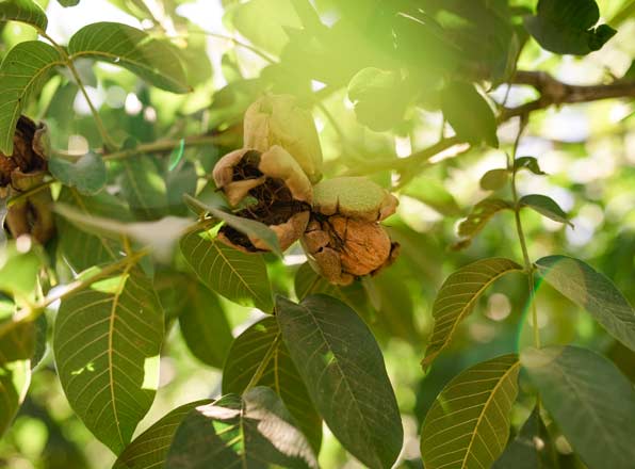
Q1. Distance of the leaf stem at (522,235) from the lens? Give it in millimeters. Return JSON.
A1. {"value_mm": 593}

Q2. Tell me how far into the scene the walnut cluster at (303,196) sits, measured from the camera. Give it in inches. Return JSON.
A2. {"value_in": 20.5}

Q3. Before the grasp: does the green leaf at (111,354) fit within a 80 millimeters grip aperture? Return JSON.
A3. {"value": true}

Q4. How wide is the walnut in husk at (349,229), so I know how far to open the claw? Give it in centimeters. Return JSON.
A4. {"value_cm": 4.7}

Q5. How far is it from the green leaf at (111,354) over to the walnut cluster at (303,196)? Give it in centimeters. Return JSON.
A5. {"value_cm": 13.3}

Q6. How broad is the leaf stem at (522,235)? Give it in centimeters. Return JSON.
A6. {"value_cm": 0.4}

